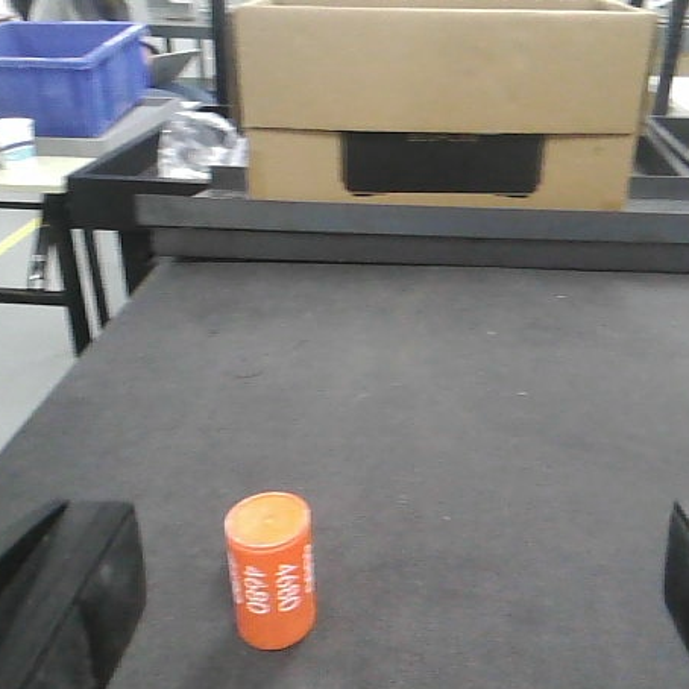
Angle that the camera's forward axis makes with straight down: 61 degrees
